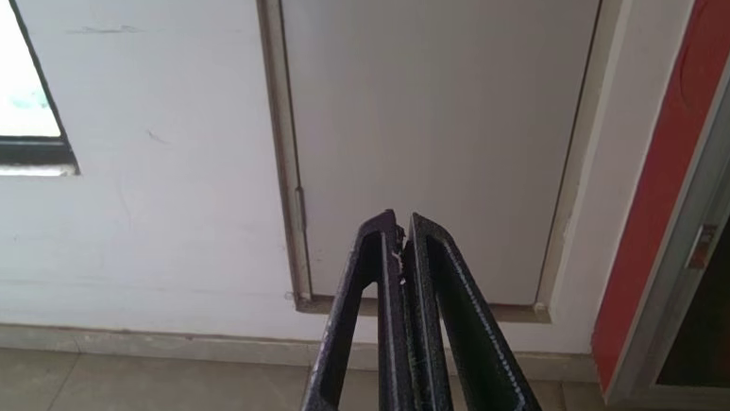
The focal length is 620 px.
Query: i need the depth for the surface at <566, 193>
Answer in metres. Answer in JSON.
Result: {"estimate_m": 1.183}
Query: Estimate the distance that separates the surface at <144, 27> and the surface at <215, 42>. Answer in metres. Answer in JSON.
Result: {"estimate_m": 0.118}
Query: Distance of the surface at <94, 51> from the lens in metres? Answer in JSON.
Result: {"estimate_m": 1.063}
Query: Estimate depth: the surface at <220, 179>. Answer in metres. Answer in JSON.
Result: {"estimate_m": 1.193}
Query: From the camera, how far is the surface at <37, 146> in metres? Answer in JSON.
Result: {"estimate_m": 1.255}
